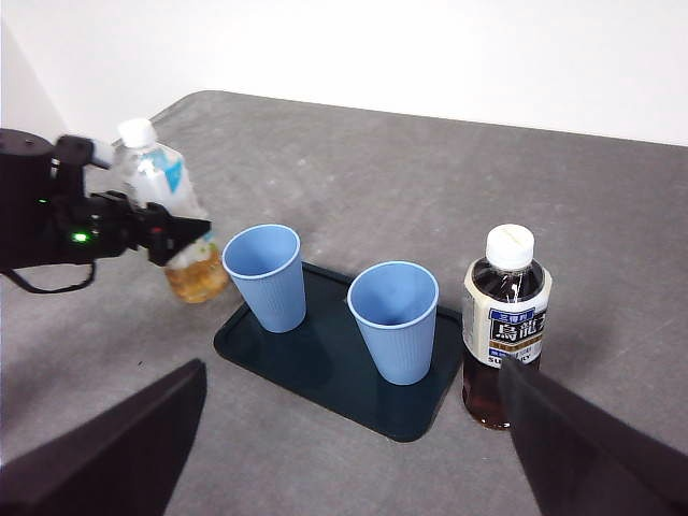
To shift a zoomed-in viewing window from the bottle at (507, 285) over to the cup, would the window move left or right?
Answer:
Left.
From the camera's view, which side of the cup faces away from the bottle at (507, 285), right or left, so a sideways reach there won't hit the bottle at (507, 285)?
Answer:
Left.
